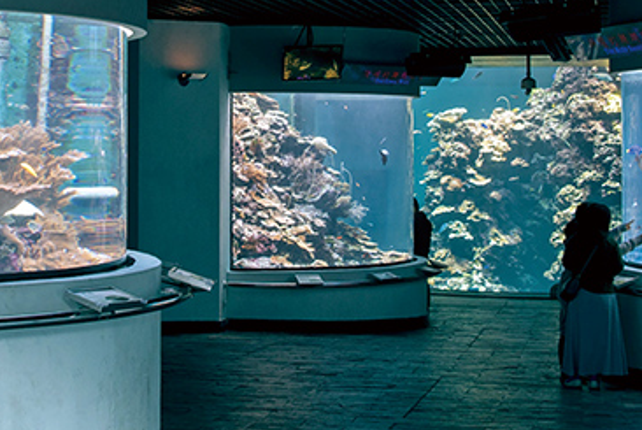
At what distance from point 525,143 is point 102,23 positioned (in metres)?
34.4

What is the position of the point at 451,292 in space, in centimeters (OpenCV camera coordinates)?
(208, 122, 1876)

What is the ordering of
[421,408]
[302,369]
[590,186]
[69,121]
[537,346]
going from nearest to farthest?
[69,121]
[421,408]
[302,369]
[537,346]
[590,186]

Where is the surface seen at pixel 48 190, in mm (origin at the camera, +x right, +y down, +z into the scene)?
(-1337, -118, 5586)

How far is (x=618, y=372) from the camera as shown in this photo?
9673 millimetres

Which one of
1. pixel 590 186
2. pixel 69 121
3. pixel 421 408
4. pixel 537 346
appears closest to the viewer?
pixel 69 121

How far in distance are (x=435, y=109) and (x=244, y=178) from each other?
40980mm

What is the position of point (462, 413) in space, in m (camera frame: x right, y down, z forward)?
(1.00, 1.41, 8.44)

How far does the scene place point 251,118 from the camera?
1348 cm

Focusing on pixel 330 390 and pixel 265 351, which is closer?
pixel 330 390

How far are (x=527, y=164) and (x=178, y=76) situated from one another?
1104 inches

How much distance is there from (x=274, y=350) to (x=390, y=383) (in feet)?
7.20

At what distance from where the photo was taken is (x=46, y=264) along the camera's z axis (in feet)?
18.8

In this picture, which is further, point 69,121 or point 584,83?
point 584,83

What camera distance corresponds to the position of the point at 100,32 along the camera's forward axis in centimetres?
603

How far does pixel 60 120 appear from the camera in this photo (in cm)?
565

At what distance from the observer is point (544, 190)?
3963cm

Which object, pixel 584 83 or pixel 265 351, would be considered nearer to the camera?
pixel 265 351

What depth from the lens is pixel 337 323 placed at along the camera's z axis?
13.4 metres

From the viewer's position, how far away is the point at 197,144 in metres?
13.0

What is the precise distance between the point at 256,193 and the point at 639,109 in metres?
4.80

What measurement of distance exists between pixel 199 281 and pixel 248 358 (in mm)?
4569

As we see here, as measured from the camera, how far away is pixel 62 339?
5.70 m
